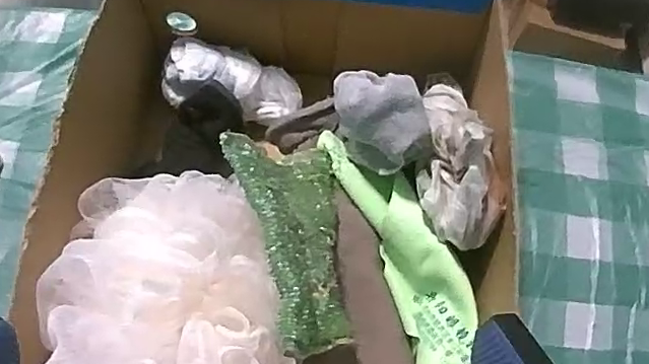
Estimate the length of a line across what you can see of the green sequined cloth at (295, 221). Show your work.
Actual size ≈ 10.6 cm
Endpoints: (274, 152), (334, 347)
Apparent size = sqrt((334 - 274)^2 + (347 - 152)^2) = 204 px
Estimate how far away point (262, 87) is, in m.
0.43
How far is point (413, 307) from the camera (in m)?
0.33
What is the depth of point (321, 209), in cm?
32.5
